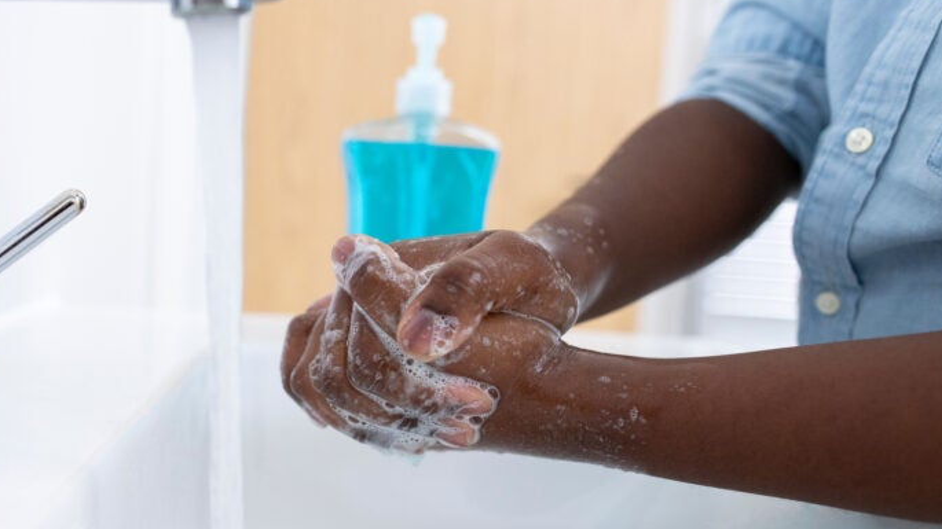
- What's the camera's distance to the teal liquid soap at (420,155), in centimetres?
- 79.3 cm
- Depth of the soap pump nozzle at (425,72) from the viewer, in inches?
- 31.4 in
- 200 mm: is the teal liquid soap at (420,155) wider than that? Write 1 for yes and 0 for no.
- 0
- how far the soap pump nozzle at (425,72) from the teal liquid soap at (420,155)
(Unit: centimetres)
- 4.7 cm
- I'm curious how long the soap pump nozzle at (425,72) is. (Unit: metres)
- 0.056 m
